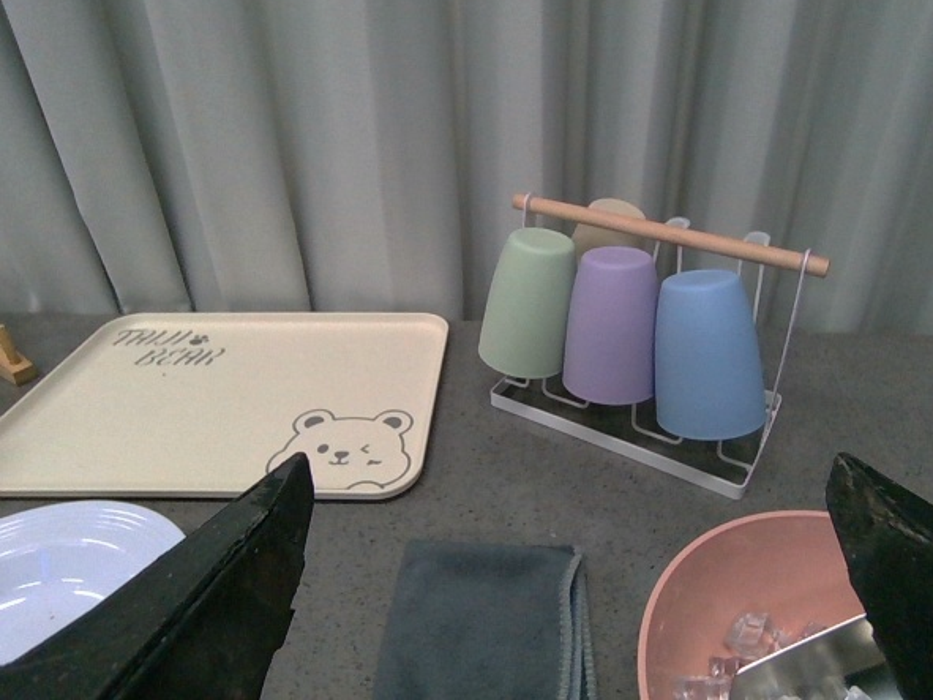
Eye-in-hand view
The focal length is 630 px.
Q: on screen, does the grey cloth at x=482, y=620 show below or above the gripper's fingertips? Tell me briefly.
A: The grey cloth at x=482, y=620 appears below the gripper's fingertips in the picture.
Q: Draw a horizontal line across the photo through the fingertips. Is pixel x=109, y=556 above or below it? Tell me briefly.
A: In the photo, pixel x=109, y=556 is below the fingertips.
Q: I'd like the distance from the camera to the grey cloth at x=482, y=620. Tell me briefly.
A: Somewhere near 378 mm.
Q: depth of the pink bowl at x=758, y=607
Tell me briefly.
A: About 344 mm from the camera.
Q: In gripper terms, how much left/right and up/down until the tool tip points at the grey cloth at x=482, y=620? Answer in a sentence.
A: It needs 23 mm left and 272 mm down.
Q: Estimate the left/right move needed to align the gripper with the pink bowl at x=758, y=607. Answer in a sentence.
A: I'd say 131 mm right.
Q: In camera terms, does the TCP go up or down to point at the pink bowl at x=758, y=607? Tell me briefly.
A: Needs to go down.
